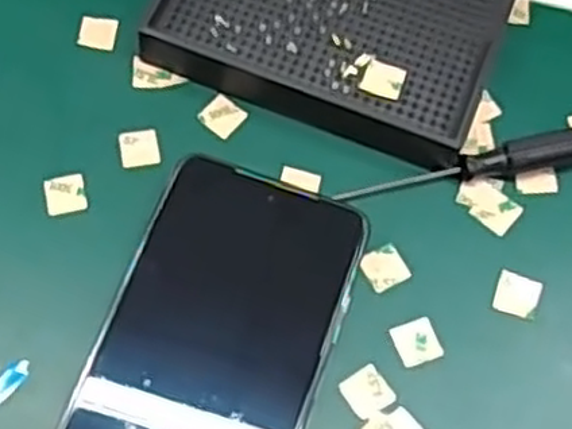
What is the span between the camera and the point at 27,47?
1.271 ft

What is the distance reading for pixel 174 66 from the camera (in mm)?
384

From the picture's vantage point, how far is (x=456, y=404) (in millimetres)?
342

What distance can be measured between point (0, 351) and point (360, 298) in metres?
0.136

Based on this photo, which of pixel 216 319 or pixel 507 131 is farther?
pixel 507 131

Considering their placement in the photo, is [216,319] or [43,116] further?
[43,116]

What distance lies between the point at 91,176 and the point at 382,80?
0.123m

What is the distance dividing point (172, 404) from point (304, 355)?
0.050 metres

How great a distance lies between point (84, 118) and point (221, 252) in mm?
86

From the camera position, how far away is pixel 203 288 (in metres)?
0.339

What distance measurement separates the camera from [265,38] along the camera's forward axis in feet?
1.241

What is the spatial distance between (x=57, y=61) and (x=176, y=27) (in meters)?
0.054

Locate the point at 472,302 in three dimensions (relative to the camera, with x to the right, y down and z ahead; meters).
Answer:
(0.069, 0.033, 0.357)

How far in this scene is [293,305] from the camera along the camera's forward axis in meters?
0.338

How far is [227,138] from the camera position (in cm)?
37.6

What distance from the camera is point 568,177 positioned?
1.243ft

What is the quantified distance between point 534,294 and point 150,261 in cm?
14.4

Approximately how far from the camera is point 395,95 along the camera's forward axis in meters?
0.372

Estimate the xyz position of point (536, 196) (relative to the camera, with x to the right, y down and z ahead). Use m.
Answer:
(0.098, -0.008, 0.375)

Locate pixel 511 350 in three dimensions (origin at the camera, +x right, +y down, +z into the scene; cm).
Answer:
(8.2, 4.9, 35.2)
